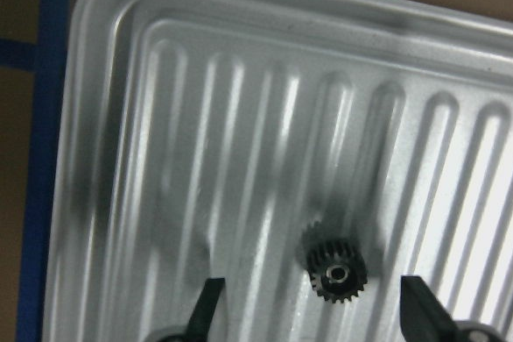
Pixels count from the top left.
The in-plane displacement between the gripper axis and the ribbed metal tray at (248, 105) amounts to 2.4 cm left and 7.6 cm up.
